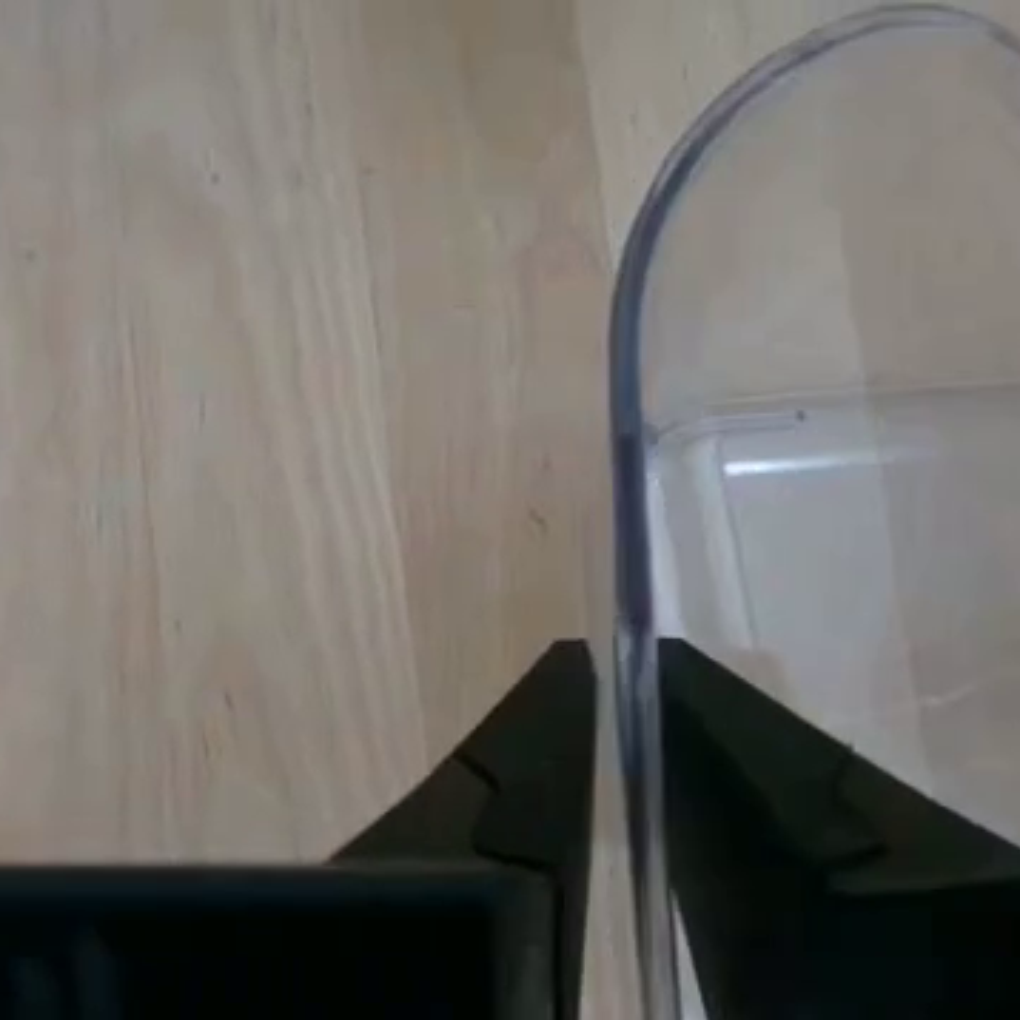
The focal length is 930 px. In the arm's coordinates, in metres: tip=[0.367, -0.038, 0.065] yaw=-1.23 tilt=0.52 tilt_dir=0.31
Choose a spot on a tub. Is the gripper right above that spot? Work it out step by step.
Tub: at (978, 428)
Going straight down, the gripper lands at: (575, 675)
Gap right in the picture ≈ 0.077 m
Gap up in the picture ≈ 0.047 m
Picture right, in the arm's axes = (cos(yaw), sin(yaw)) = (cos(-1.23), sin(-1.23)) = (0.334, -0.942)
Picture up, in the arm's axes = (-sin(yaw), cos(yaw)) = (0.942, 0.334)
Move = gap right * picture right + gap up * picture up = 0.077 * (0.334, -0.942) + 0.047 * (0.942, 0.334) = (0.070, -0.057) m
Target = tip + move = (0.367, -0.038) + (0.070, -0.057) = (0.437, -0.095) m
Length of the move = sqrt(0.070^2 + (-0.057)^2) = 0.090 m
Lined up (within 0.02 m)? 0.090 >= 0.02, so no
